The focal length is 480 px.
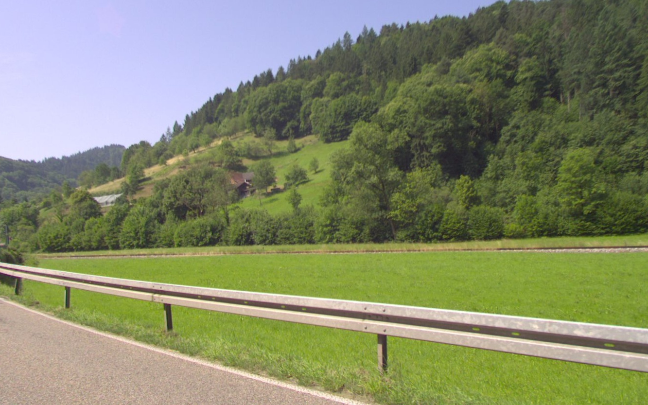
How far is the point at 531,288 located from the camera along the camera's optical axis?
88.1ft

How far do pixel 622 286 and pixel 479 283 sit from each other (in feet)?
22.6

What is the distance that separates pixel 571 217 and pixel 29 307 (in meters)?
86.4

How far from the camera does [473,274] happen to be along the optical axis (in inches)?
1332

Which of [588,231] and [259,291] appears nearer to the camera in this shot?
[259,291]

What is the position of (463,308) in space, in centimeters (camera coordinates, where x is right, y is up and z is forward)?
(621, -468, 2228)

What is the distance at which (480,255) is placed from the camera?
154 ft

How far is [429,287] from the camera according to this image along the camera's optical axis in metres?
29.5

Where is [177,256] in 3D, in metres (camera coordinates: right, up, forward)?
(-22.67, -8.12, 72.87)

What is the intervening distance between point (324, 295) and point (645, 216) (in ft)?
225

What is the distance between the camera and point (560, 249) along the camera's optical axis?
51.2 m

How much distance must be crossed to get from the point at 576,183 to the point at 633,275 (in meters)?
59.5

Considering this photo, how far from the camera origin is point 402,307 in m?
23.3

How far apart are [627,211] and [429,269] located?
54.4 meters

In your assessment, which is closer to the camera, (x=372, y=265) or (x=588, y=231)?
(x=372, y=265)

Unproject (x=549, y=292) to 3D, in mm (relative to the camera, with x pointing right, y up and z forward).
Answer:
(11168, -4380, 25108)

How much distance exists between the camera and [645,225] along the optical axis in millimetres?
77024

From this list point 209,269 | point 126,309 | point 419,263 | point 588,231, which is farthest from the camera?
point 588,231

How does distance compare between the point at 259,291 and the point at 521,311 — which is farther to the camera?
the point at 259,291

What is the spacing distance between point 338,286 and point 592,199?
6469 cm

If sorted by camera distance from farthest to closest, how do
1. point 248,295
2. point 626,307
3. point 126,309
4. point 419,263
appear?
point 419,263
point 248,295
point 126,309
point 626,307

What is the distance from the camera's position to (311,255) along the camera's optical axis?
61979 mm

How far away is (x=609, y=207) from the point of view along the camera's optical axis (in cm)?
7851
